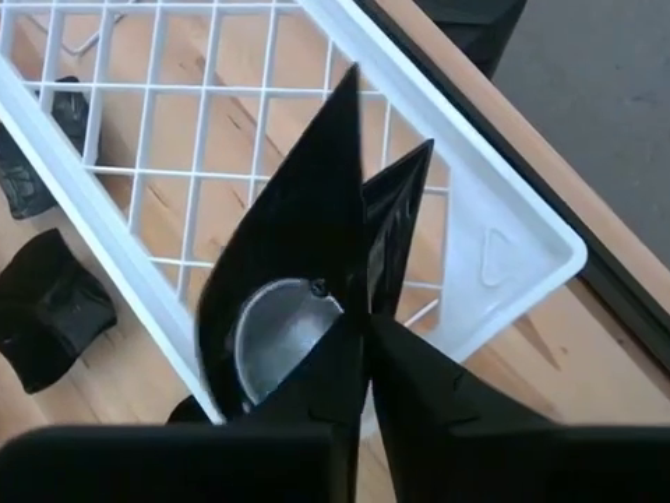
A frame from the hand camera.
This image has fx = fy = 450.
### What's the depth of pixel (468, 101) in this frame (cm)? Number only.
30.3

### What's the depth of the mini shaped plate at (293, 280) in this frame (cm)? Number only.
12.4

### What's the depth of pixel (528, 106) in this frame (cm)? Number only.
104.8

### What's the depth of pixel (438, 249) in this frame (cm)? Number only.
30.4

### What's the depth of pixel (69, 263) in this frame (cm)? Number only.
32.2

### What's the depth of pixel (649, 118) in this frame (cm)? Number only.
102.2

